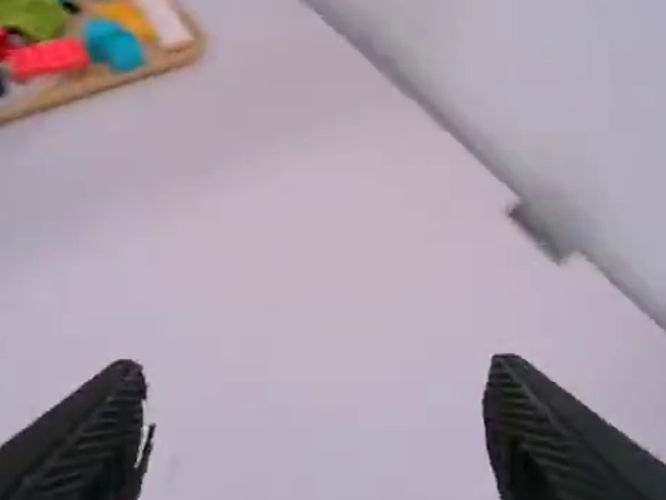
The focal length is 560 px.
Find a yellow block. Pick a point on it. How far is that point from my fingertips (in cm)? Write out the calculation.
Where the fingertips would meet: at (318, 388), depth ~ 9.5 cm
Yellow block: at (121, 12), depth ~ 58.4 cm
Forward = object depth - fingertip depth = 58.4 - 9.5 = 48.9 cm
Right of the fingertips ~ -20.3 cm
Down from the fingertips ~ -21.4 cm
Distance = sqrt(forward**2 + right**2 + down**2) = sqrt(48.9**2 + (-20.3)**2 + (-21.4)**2) = 57.1 cm
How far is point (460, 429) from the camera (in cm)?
39.1
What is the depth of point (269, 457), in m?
0.36
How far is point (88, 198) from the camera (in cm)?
46.1
